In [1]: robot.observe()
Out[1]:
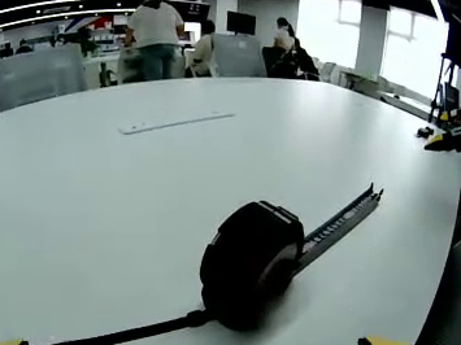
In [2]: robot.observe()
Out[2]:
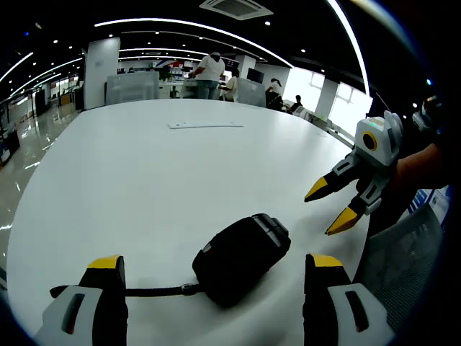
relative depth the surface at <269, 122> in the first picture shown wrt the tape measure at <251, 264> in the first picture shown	53 cm
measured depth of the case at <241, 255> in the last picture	10 cm
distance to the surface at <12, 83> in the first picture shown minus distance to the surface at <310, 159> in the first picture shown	44 cm
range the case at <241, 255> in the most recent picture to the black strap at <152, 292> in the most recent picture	10 cm
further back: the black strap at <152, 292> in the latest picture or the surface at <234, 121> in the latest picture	The surface at <234, 121> in the latest picture
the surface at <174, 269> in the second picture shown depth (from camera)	14 cm
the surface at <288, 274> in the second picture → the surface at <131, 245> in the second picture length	19 cm
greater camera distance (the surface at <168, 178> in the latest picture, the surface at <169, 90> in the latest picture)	The surface at <169, 90> in the latest picture
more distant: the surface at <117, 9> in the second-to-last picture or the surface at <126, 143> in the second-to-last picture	The surface at <117, 9> in the second-to-last picture
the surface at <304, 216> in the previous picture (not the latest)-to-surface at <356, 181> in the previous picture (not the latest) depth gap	11 cm
